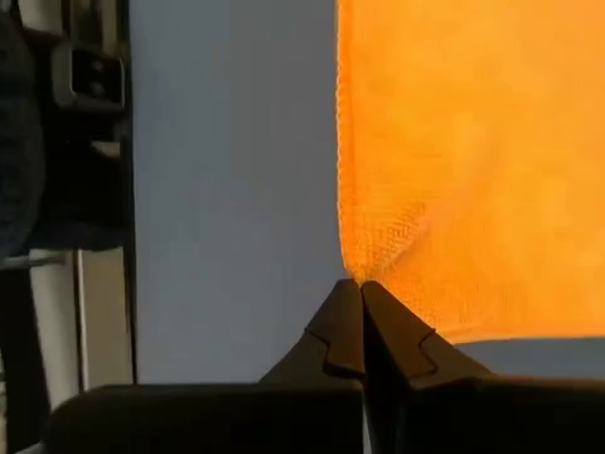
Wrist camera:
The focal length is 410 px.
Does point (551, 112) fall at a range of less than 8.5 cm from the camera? nope
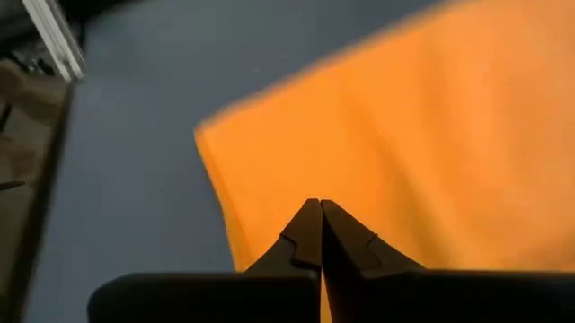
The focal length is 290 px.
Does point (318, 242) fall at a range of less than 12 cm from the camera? yep
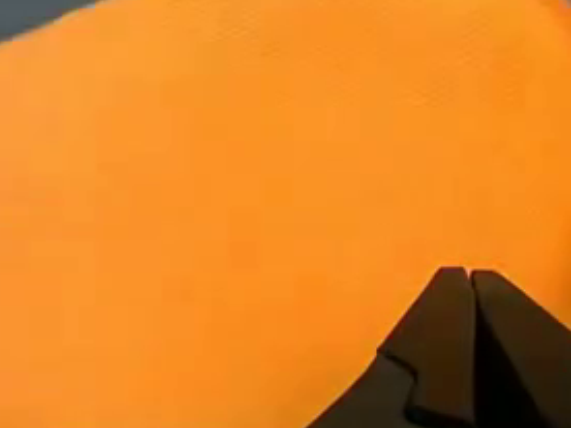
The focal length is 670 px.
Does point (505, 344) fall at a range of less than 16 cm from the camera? yep
